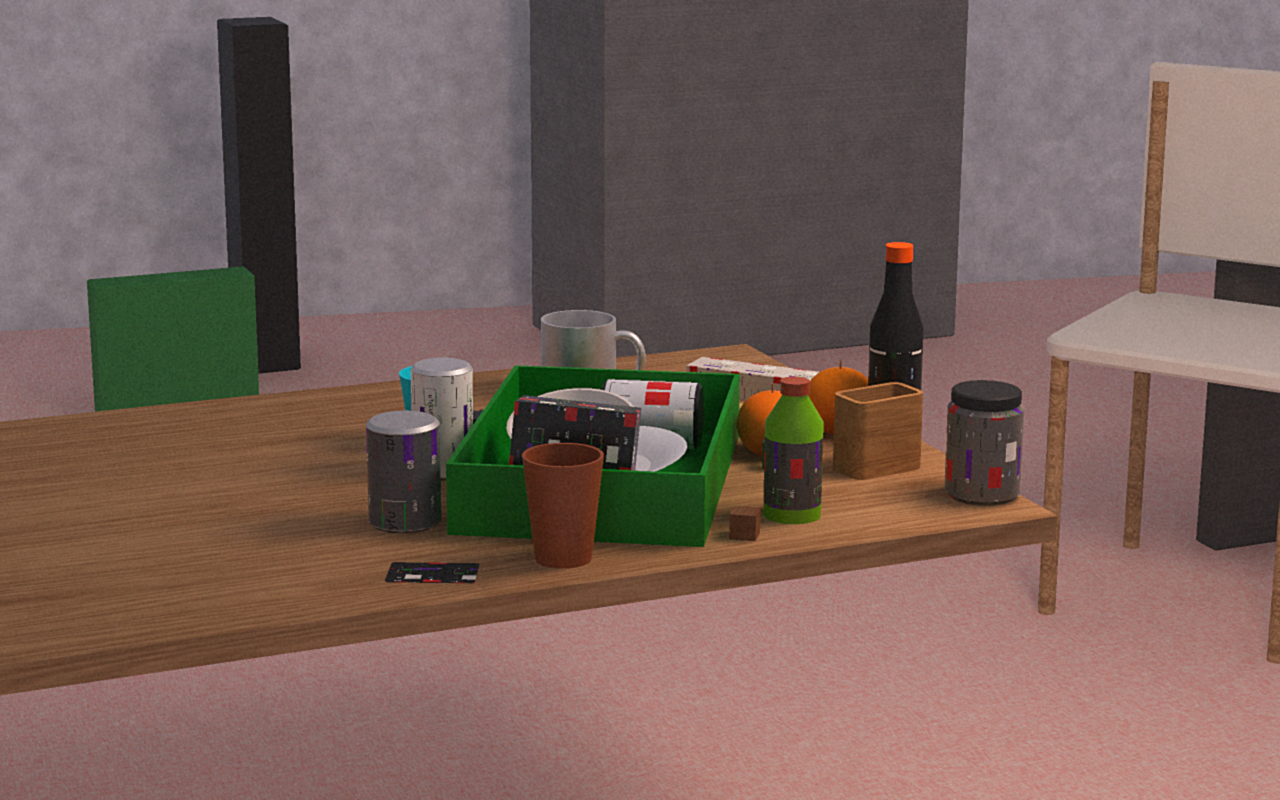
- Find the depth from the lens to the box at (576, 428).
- Somewhere near 7.8 feet.
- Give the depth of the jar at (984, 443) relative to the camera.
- That's 8.0 feet.
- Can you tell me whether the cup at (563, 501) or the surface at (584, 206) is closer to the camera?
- The cup at (563, 501) is the nearer one.
